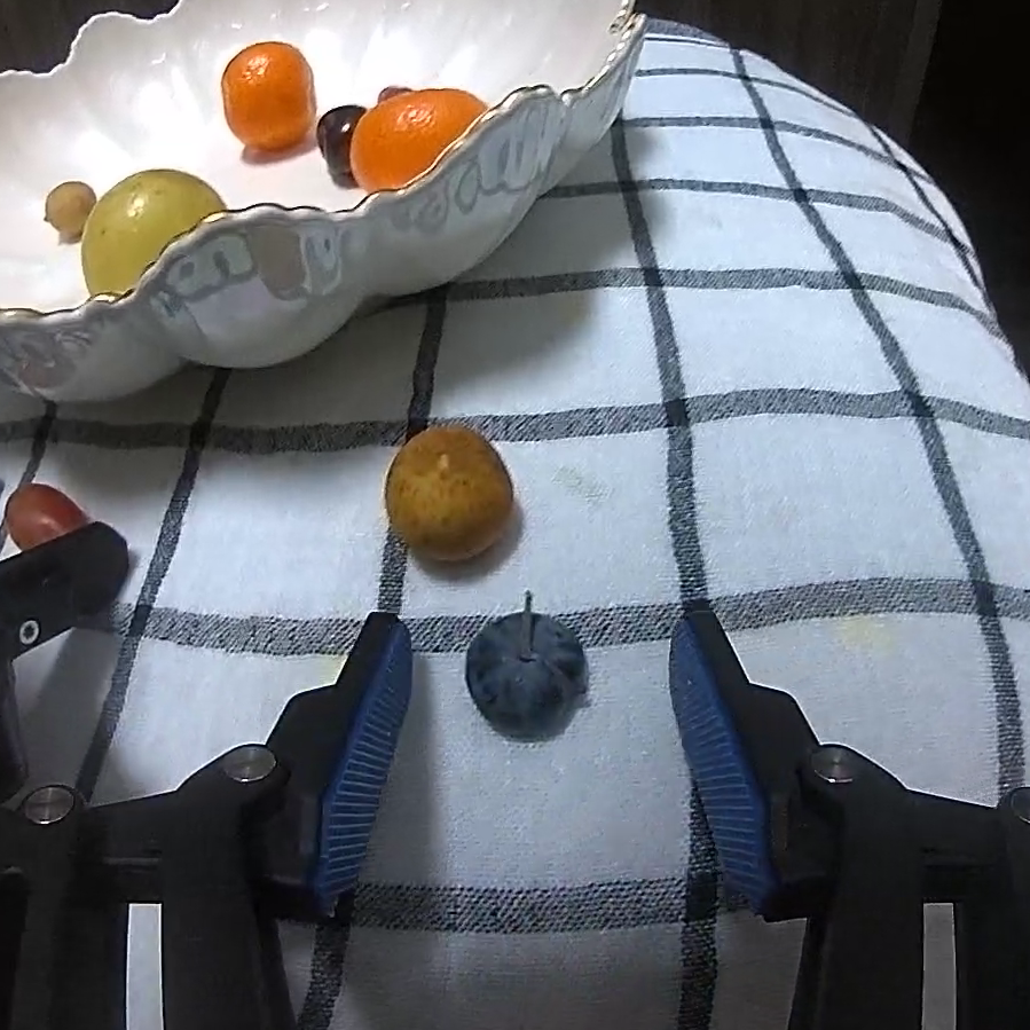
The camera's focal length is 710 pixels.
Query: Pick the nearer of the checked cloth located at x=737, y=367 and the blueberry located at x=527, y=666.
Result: the blueberry
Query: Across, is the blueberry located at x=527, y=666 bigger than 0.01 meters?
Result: yep
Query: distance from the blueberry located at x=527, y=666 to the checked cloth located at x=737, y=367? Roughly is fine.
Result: 10 centimeters
